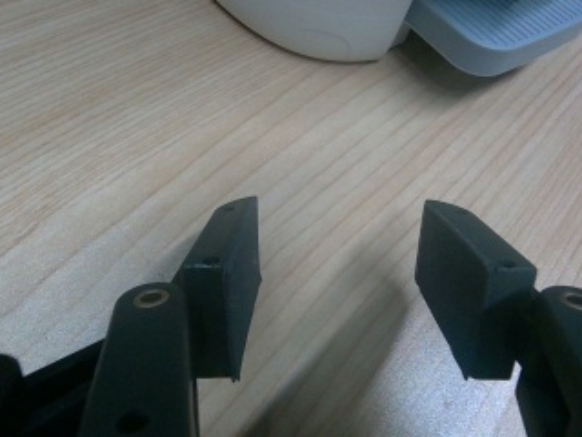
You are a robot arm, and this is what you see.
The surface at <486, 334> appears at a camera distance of 7 cm.
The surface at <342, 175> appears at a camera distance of 13 cm.
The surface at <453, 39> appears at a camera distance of 12 cm.
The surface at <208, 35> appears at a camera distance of 15 cm.
